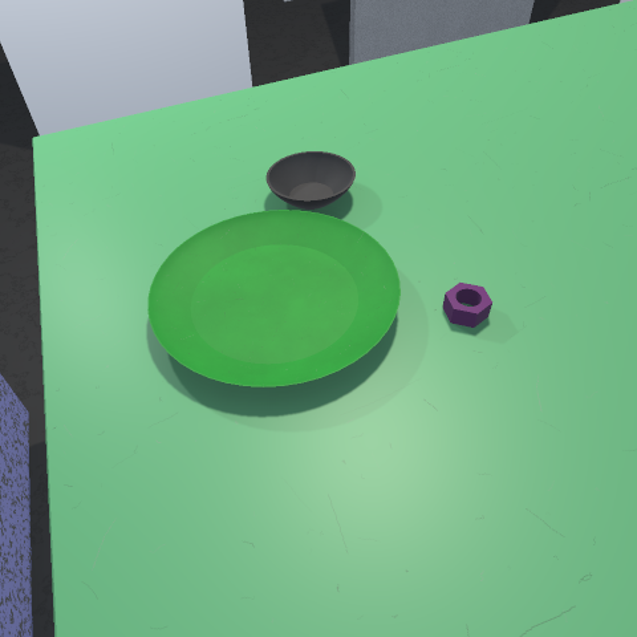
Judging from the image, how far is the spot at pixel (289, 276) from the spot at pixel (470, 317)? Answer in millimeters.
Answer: 189
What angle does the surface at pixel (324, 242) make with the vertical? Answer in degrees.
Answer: 67
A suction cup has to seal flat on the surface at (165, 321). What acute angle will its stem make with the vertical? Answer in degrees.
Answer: 26
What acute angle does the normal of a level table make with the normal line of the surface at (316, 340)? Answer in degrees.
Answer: 0
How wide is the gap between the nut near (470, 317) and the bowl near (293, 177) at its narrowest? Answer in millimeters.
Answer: 185
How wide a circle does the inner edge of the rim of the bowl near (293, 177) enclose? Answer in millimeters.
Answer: 104
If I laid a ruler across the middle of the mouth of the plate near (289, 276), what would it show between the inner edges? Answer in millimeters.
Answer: 254
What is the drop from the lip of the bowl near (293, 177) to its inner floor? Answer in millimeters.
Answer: 30
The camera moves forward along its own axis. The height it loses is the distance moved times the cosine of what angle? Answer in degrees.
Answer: 43
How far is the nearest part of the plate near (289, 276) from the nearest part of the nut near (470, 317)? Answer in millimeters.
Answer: 44
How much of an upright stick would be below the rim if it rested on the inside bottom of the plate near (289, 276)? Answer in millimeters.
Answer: 19
